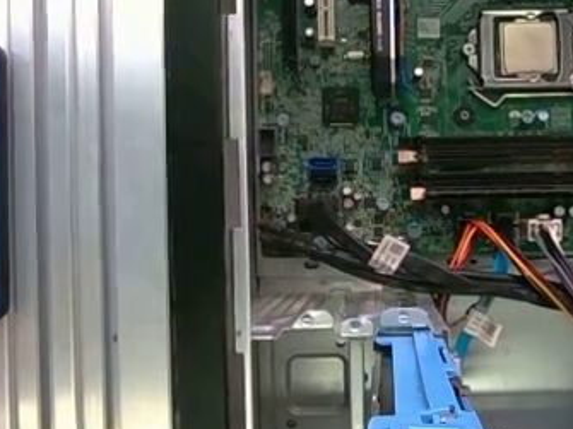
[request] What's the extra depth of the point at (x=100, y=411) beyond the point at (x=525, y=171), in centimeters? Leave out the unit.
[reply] 6.0
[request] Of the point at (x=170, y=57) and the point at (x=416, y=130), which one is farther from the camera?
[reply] point at (x=416, y=130)
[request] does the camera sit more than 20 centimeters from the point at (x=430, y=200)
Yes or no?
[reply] Yes
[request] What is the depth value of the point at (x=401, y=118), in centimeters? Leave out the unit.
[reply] 38.3
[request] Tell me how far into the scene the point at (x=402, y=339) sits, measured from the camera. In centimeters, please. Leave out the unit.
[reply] 22.6
